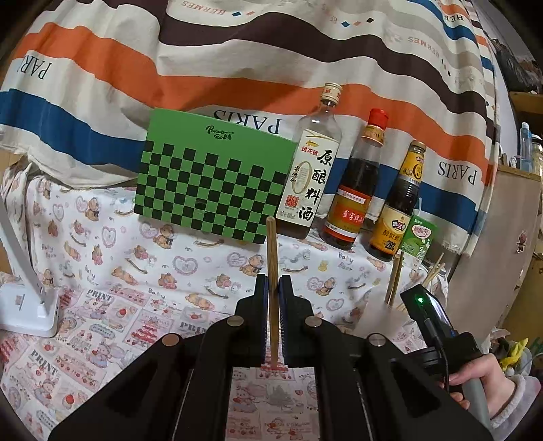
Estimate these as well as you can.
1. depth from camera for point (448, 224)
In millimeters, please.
Roughly 329 millimeters from the viewpoint.
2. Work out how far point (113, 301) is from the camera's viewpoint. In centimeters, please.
It's 23.6 centimeters away.
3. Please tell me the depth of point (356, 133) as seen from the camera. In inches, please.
Close to 12.2 inches.
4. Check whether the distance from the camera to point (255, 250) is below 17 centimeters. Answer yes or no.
No
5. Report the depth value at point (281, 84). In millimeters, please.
Looks like 300 millimeters.
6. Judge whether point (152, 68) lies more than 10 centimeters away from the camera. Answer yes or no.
Yes
